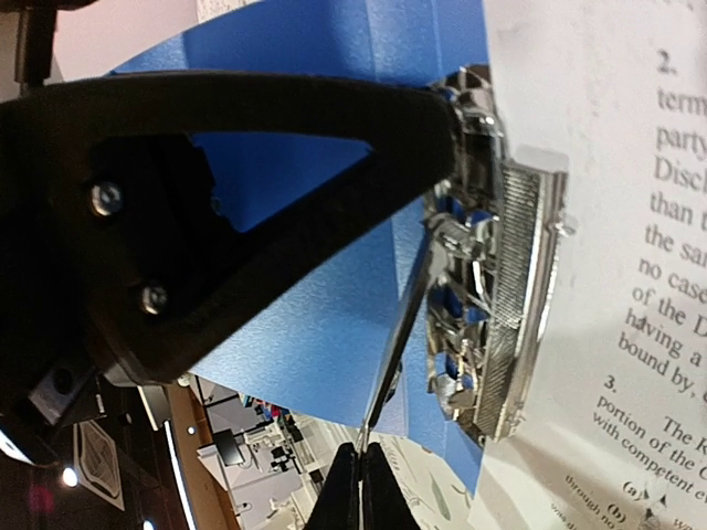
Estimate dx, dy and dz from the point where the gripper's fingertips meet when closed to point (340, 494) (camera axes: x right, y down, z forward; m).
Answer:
(-0.004, -0.005, -0.026)

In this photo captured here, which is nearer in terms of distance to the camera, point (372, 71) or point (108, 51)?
point (372, 71)

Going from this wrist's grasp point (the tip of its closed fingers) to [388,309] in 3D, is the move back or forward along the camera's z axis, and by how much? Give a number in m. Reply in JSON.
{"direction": "forward", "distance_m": 0.023}

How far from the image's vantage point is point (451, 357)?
0.311 ft

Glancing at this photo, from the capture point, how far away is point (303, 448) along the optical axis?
78.2cm

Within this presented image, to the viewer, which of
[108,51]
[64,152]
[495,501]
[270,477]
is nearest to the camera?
[64,152]

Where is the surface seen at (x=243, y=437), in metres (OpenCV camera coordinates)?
(-1.068, 1.668, 3.234)

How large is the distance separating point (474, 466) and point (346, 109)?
0.109 m

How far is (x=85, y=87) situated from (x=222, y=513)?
4.712 m

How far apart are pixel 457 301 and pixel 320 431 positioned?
40.7 cm

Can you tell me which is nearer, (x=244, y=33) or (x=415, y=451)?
(x=244, y=33)

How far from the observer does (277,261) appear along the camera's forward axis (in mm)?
66

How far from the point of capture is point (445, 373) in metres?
0.101

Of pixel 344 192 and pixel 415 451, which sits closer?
pixel 344 192

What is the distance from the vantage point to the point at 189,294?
0.229 feet

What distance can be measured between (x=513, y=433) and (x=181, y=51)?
14.0cm

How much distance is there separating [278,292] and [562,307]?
50 mm

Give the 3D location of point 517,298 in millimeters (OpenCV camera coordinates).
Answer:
(30, 6, 64)

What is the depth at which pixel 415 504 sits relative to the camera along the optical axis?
183mm

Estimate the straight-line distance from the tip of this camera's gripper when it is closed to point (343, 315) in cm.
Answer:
4.6

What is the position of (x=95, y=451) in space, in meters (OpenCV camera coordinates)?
(-2.530, 1.830, 2.750)

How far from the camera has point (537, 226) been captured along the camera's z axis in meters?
0.055

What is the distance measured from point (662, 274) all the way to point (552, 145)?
0.080 feet

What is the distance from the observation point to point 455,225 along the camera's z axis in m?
0.074

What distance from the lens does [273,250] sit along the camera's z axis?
0.213ft

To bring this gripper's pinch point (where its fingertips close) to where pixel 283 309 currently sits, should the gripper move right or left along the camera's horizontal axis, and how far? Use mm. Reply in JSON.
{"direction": "left", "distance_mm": 26}

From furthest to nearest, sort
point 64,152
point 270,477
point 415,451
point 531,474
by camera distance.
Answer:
point 270,477 > point 415,451 > point 531,474 > point 64,152
